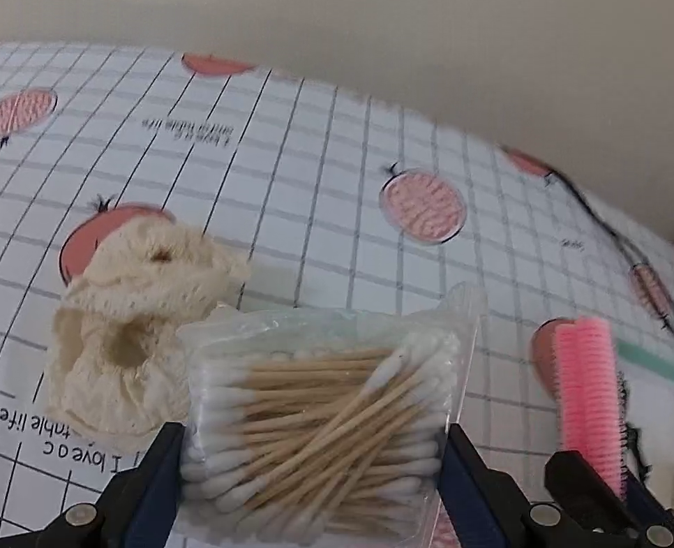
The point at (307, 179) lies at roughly 27.5 centimeters from the camera.
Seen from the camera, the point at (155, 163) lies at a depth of 25.1 centimeters.
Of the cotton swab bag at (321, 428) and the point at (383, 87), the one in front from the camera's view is the cotton swab bag at (321, 428).
